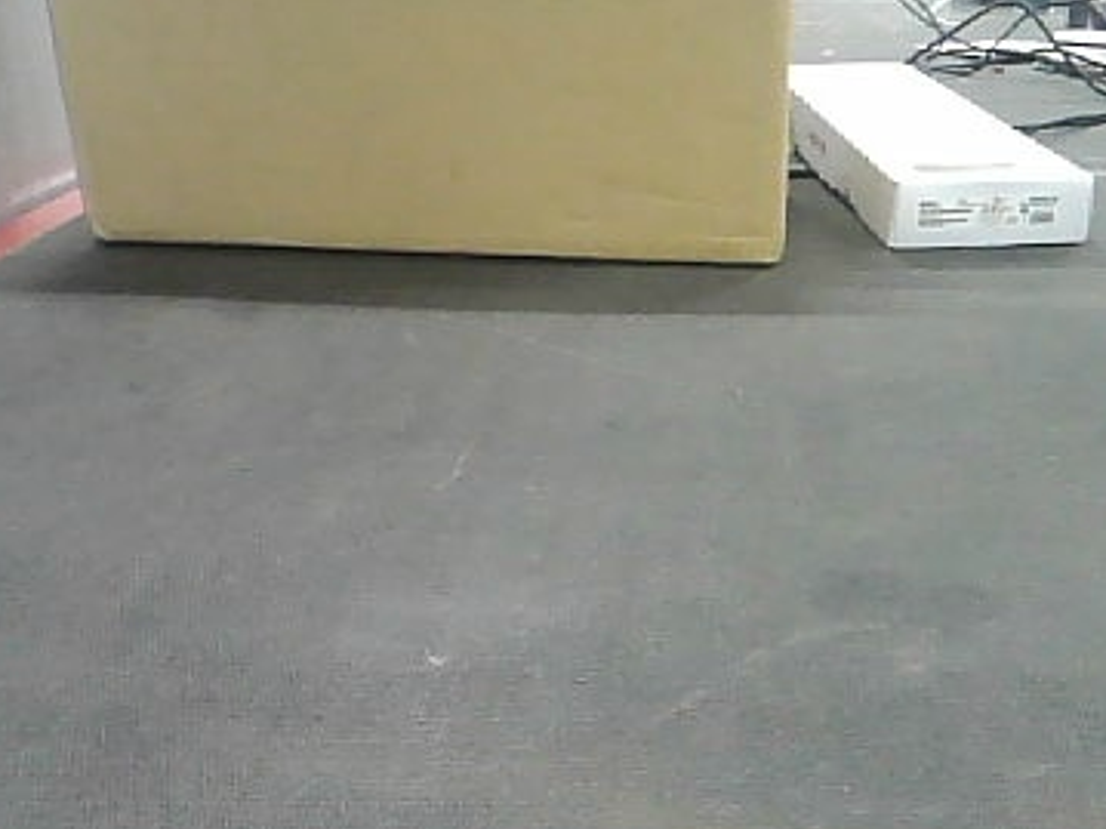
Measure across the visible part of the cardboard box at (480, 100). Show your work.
True size ≈ 44.6 cm
Edges: (69, 100), (784, 100)
Size in the image = 784 − 69 = 715 px
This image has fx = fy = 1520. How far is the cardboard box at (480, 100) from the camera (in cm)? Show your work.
Depth = focal length × true size / size in the image = 1520 × 44.6 / 715 = 94.8 cm
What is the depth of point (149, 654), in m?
0.507
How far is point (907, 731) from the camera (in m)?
0.467
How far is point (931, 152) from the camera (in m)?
1.100
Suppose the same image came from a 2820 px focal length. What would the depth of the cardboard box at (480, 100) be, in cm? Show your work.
Depth = focal length × true size / size in the image = 2820 × 44.6 / 715 = 175.9 cm
